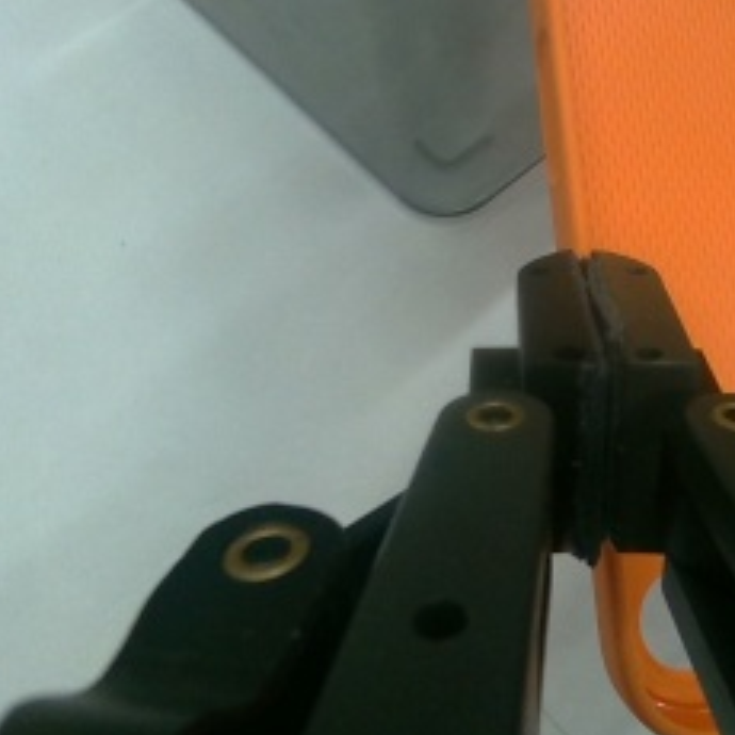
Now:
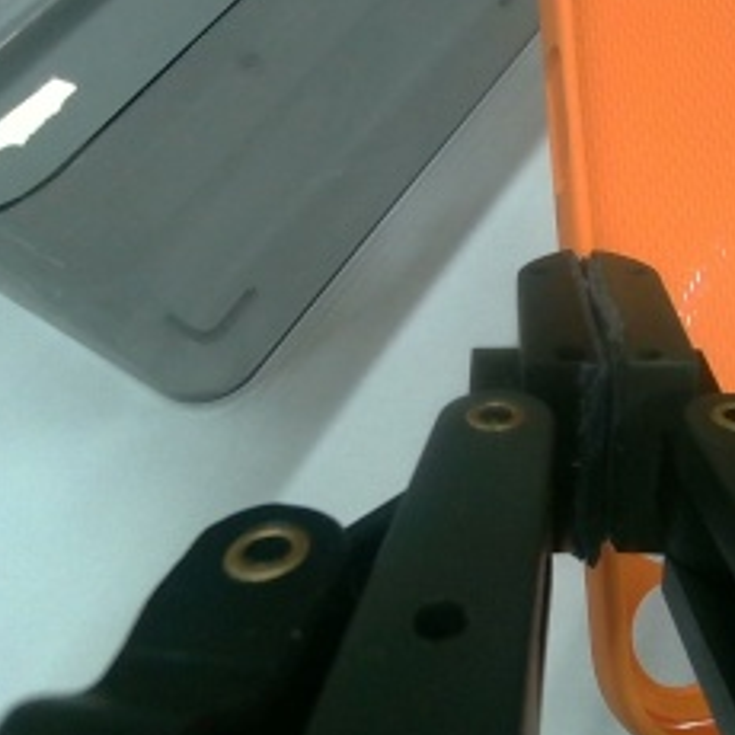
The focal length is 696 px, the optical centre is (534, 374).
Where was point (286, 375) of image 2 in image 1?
[509, 213]
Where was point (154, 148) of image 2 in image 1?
out of view
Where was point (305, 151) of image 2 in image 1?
hidden
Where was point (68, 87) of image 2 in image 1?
out of view
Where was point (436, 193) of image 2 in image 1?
hidden
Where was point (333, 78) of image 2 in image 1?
out of view
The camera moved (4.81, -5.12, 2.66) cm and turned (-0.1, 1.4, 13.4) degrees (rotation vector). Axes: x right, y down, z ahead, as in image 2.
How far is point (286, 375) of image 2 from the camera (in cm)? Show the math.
In image 1: (509, 213)
Lens distortion: small
With the camera's turn undone = (509, 213) rotated by (0.1, -1.4, -13.4) degrees = (455, 224)
Shift in x = 455 - 286 = 169 px
Pixels from centre = 455 - 534 = -79 px
Depth = (focal length · move right - pixels from centre · move ahead) / shift = (696 · 4.81 - (-79) · 2.66) / 169 = (3347.76 - (-210.14)) / 169 = 3557.9 / 169 = 21.1 cm
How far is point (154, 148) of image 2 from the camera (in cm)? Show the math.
In image 1: out of view, so can't triangulate
Depth by eye ≈ 13.2 cm
